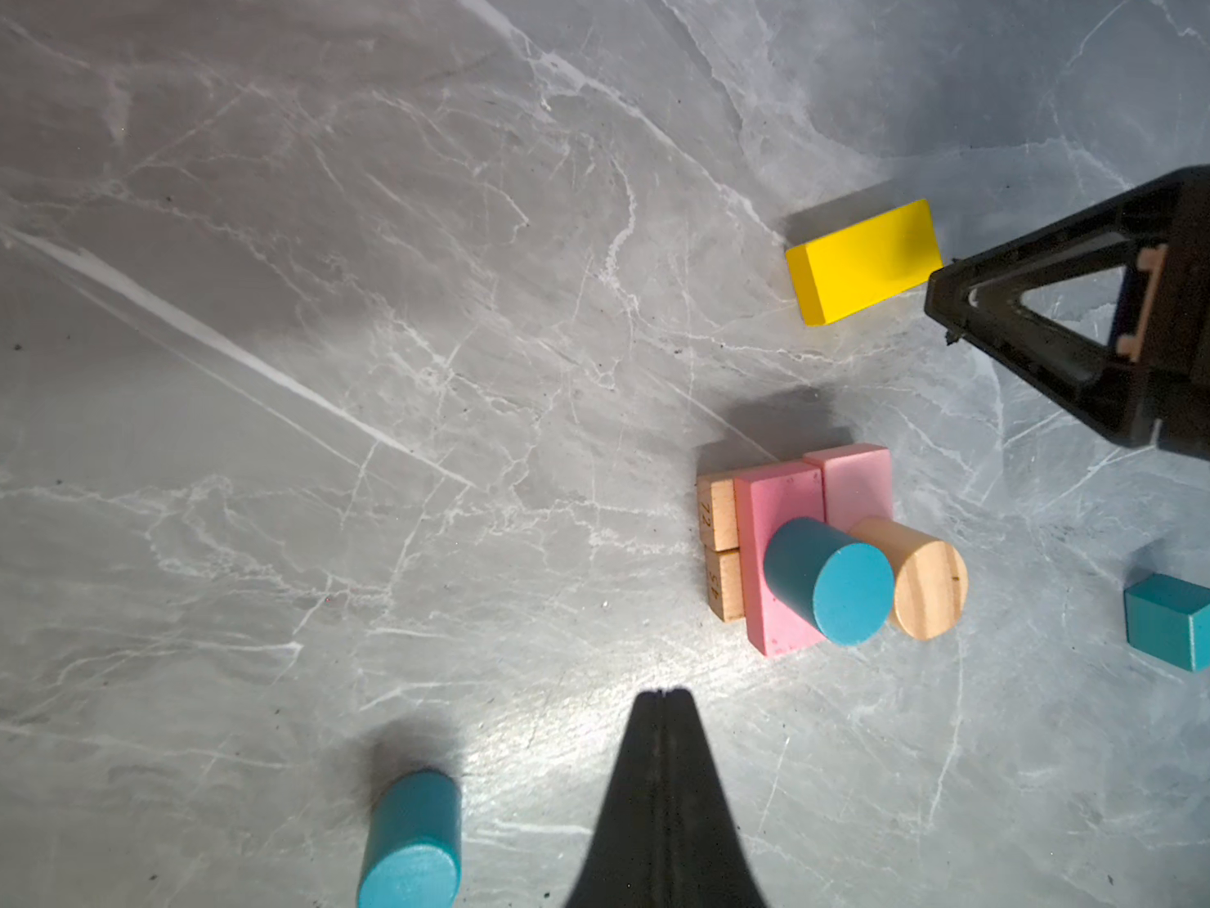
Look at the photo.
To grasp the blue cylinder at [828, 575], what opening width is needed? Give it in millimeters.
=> about 28 mm
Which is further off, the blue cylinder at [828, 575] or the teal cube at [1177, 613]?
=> the teal cube
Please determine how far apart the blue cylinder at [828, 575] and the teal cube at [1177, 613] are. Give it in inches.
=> about 9.5 in
